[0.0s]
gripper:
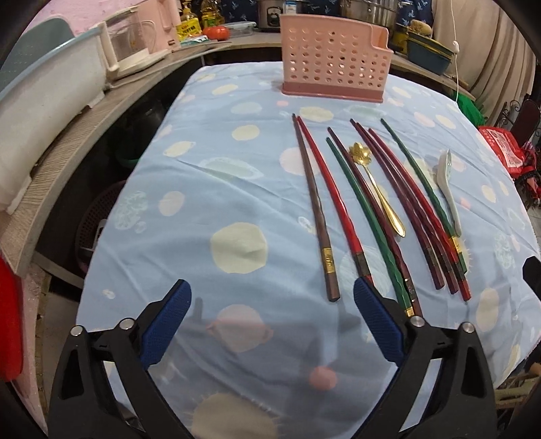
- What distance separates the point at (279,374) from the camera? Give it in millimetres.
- Depth: 109 mm.
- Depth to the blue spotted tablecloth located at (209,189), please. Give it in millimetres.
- The camera is 197 mm from the blue spotted tablecloth located at (209,189).
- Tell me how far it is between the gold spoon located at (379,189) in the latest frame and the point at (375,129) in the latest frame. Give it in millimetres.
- 117 mm
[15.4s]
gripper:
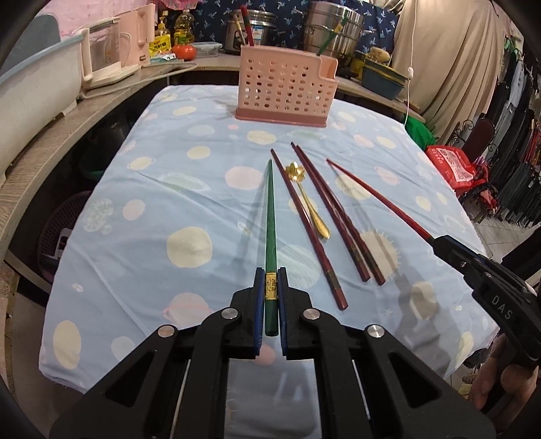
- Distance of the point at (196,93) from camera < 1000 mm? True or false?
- true
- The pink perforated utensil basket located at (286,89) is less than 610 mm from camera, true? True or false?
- true
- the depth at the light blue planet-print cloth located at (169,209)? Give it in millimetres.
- I'd estimate 210 mm.
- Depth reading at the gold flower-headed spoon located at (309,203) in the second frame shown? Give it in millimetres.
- About 245 mm.
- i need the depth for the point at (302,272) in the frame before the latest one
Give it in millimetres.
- The depth is 149 mm.
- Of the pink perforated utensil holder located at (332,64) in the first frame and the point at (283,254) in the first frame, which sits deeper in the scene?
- Farther: the pink perforated utensil holder located at (332,64) in the first frame
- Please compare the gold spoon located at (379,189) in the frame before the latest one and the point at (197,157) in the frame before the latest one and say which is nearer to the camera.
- I'd say the gold spoon located at (379,189) in the frame before the latest one.
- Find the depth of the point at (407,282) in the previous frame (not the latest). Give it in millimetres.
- Around 134 mm.
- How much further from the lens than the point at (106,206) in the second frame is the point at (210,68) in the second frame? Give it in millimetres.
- 373 mm more distance.
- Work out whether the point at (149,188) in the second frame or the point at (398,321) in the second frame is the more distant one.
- My answer is the point at (149,188) in the second frame.
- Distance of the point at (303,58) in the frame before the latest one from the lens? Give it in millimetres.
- 250 mm or so.
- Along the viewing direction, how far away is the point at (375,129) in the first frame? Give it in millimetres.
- Depth: 245 mm.
